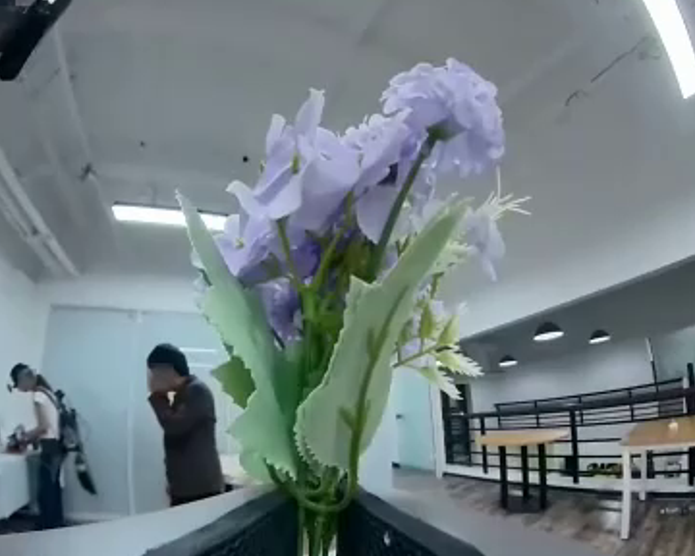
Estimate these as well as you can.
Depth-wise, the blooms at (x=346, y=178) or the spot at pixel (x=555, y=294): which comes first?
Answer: the blooms at (x=346, y=178)
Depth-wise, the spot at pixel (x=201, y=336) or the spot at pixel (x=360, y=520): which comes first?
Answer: the spot at pixel (x=360, y=520)
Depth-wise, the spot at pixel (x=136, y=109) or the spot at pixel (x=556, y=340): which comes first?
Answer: the spot at pixel (x=136, y=109)
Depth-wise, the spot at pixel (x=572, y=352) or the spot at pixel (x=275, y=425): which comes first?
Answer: the spot at pixel (x=275, y=425)
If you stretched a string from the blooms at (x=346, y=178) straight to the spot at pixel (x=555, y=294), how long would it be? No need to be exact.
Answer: ~3.7 metres
